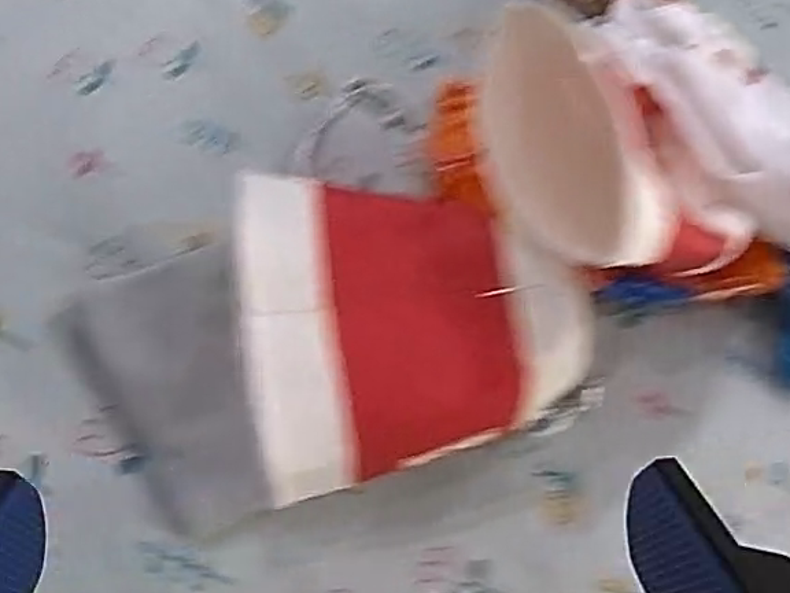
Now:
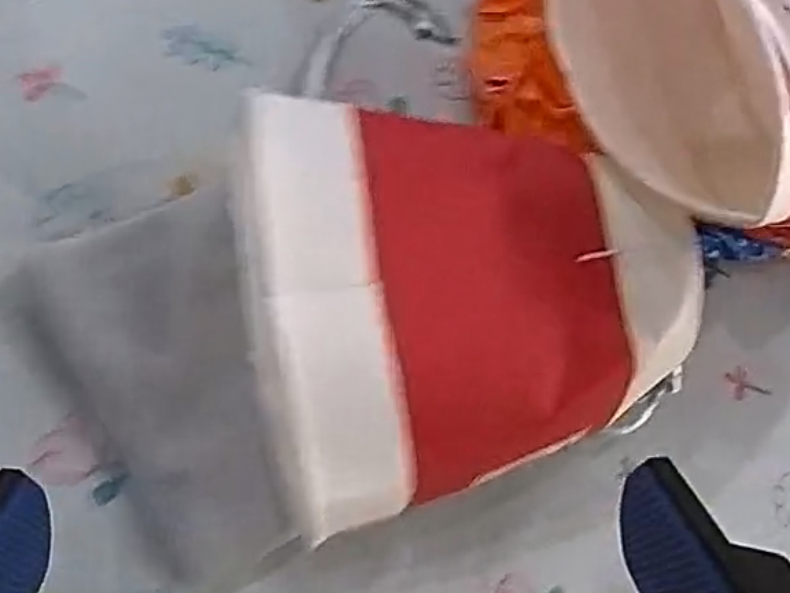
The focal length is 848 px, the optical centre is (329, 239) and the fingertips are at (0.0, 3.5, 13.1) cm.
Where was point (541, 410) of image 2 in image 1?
[454, 413]
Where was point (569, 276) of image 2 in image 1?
[474, 309]
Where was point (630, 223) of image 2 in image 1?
[525, 268]
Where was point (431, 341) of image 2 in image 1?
[370, 357]
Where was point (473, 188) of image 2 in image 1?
[403, 242]
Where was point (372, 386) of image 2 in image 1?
[323, 391]
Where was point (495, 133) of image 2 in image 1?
[440, 201]
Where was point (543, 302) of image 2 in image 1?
[454, 329]
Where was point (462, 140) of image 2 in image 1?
[396, 206]
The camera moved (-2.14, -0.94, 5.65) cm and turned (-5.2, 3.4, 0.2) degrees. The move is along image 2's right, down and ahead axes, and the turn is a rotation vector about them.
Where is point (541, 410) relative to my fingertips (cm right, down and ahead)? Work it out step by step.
Match in image 1: (454, 413)
Lens distortion: small
Corrected for the turn = (454, 413) rotated by (5.2, -3.4, -0.2) degrees = (402, 333)
Shift in x = 402 - 541 = -139 px
Pixels from centre = 402 - 329 = 73 px
Depth = (focal length * move right - pixels from centre * move ahead) / shift = (848 * (-2.14) - 73 * 5.65) / (-139) = (-1814.72 - 412.45) / (-139) = -2227.17 / (-139) = 16.0 cm
Right of the camera: about 4.2 cm
Down from the camera: about 3.4 cm
Offset = (right, down, depth) - fingertips = (4.2, 3.4, 16.0) - (0.0, 3.5, 13.1) = (4.2, -0.1, 2.9) cm
Between the fingers? no
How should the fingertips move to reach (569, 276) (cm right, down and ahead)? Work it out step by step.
Match in image 1: (474, 309)
Lens distortion: small
Corrected for the turn = (474, 309) rotated by (5.2, -3.4, -0.2) degrees = (422, 231)
Shift in x = 422 - 569 = -147 px
Pixels from centre = 422 - 329 = 93 px
Depth = (focal length * move right - pixels from centre * move ahead) / shift = (848 * (-2.14) - 93 * 5.65) / (-147) = (-1814.72 - 525.45) / (-147) = -2340.17 / (-147) = 15.9 cm
Right of the camera = (x - centre x) * depth / focal length = (569 - 329) * 15.9 / 848 = 4.5 cm
Down from the camera = (y - centre y) * depth / focal length = (276 - 239) * 15.9 / 848 = 0.7 cm
Offset = (right, down, depth) - fingertips = (4.5, 0.7, 15.9) - (0.0, 3.5, 13.1) = (4.5, -2.8, 2.8) cm
Between the fingers? no
